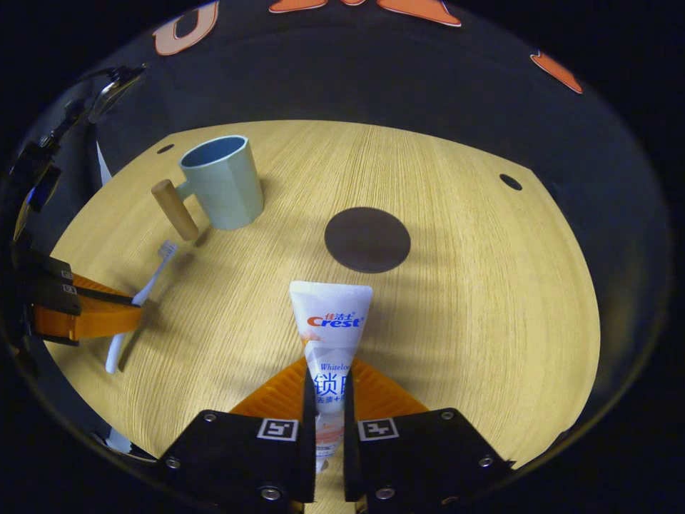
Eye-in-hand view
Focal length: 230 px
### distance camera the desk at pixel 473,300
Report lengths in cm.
17.8 cm

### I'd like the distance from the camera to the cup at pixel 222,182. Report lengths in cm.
18.0 cm

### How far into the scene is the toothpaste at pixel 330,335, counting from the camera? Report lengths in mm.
117 mm

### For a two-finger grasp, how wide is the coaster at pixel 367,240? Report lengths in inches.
3.4 in

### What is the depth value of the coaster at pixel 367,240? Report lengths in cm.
21.6 cm

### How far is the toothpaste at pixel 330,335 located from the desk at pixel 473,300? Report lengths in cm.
14.9 cm

